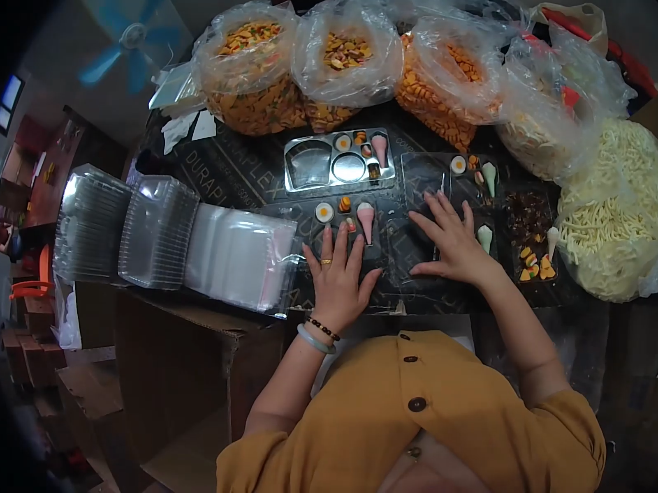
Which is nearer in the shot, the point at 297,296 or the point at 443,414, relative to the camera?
the point at 443,414

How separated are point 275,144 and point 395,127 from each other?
243 millimetres

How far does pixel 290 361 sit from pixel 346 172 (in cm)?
32.7

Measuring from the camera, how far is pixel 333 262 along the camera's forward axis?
38.1cm

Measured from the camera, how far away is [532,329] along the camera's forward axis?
26.8 cm

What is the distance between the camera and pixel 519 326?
27.9 centimetres

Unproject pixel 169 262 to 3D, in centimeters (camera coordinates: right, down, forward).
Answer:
(-30.6, 3.0, 41.0)

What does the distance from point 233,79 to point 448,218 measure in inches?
16.66

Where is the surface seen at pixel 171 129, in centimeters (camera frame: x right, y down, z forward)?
(-43.7, -30.8, 53.4)

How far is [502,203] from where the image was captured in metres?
0.39

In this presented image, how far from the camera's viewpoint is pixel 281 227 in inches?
17.51

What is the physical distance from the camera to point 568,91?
243mm

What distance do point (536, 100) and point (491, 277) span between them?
293mm

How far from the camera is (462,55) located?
0.38 meters

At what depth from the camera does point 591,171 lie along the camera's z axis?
0.908 ft

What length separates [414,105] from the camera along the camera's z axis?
0.39 m

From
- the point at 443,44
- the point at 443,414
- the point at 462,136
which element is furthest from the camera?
the point at 462,136

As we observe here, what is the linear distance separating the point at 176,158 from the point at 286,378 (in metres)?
0.54

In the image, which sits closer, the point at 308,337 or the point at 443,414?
the point at 443,414

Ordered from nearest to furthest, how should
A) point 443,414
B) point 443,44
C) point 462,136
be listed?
1. point 443,414
2. point 443,44
3. point 462,136

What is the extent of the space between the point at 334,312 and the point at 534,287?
0.39 m

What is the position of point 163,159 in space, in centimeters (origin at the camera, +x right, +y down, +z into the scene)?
(-41.6, -20.9, 49.9)

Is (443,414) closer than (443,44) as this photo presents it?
Yes
